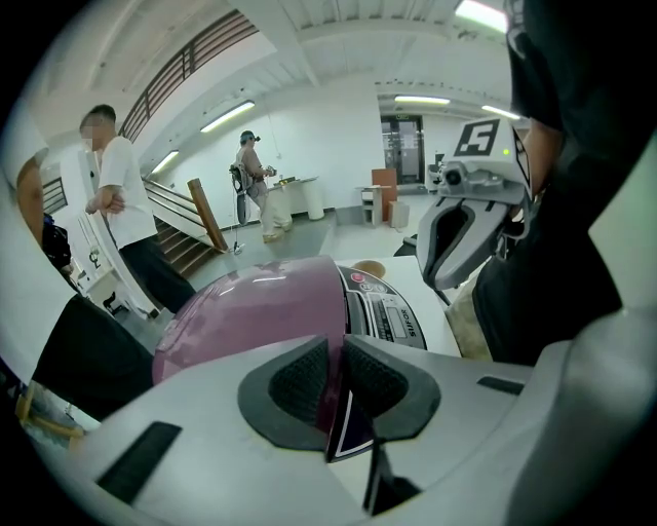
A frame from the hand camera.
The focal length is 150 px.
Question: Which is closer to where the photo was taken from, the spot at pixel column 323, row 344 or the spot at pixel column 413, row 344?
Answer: the spot at pixel column 323, row 344

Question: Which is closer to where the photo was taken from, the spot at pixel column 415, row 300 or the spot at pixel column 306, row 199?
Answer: the spot at pixel column 415, row 300

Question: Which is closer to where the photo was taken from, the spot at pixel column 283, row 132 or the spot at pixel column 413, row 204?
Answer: the spot at pixel column 283, row 132

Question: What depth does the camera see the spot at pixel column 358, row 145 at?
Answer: about 2.31 meters

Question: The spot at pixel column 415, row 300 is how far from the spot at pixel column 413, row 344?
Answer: about 0.33 meters

